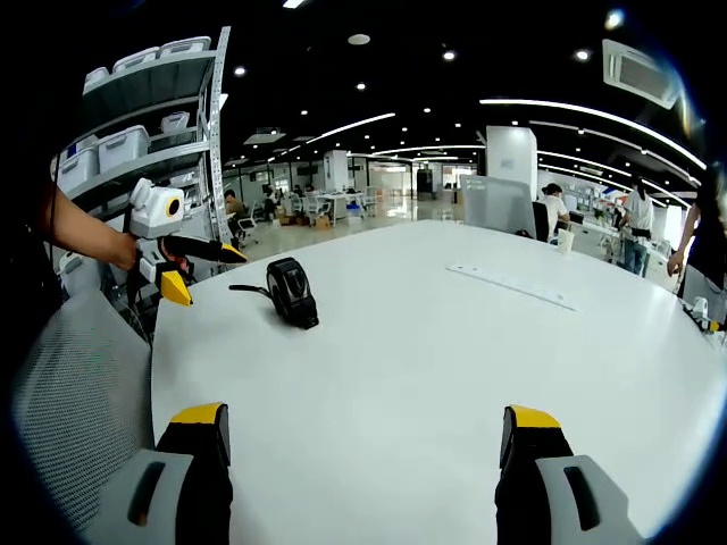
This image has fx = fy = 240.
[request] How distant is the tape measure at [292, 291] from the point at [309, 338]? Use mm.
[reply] ~69 millimeters
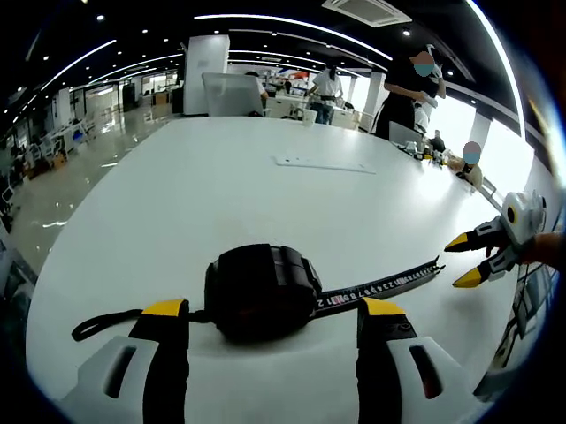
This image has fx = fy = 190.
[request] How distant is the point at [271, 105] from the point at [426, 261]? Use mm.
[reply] ~3069 millimeters
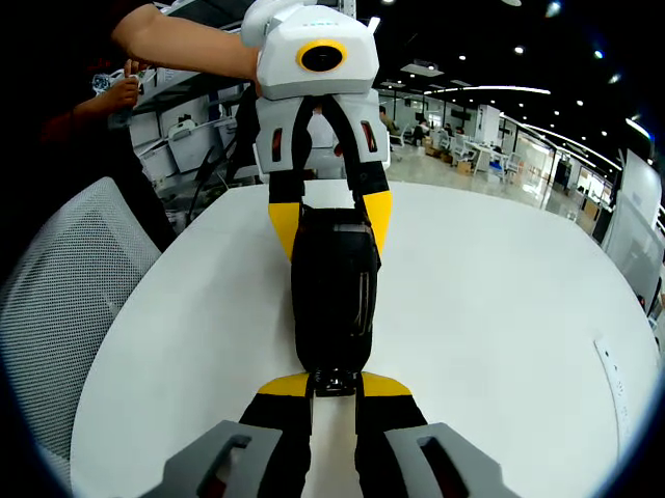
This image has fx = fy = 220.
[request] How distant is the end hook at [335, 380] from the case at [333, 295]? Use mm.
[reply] ~51 millimeters
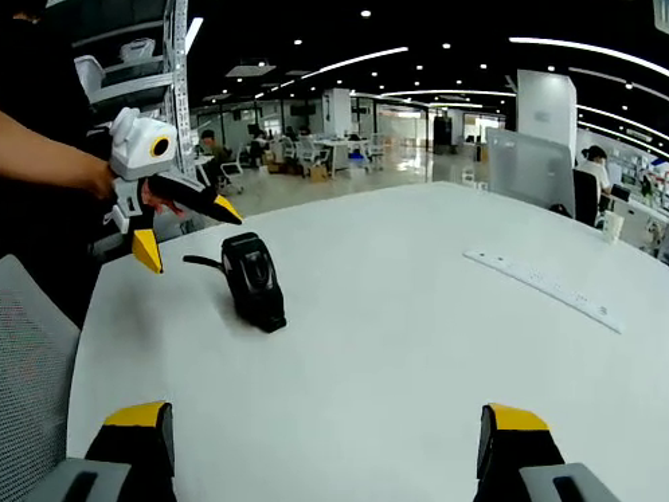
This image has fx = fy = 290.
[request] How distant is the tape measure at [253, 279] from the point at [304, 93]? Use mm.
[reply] ~5893 millimeters
